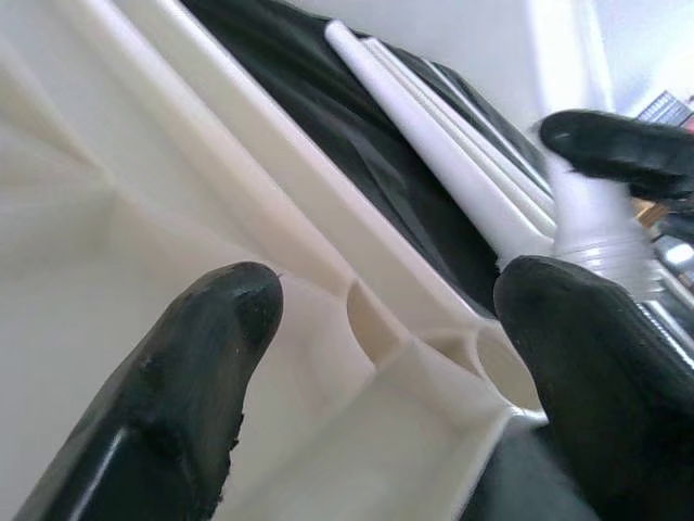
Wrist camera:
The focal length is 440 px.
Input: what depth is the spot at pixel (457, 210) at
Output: 43.3 centimetres
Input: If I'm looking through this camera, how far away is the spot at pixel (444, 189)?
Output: 45.4 centimetres
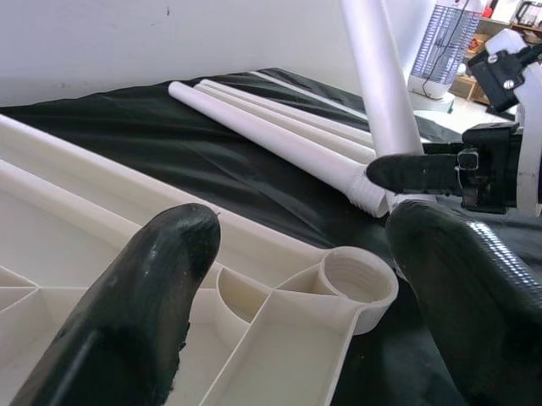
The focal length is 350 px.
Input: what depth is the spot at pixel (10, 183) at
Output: 33.0 centimetres
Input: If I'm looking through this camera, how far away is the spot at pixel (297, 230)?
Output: 35.2 centimetres
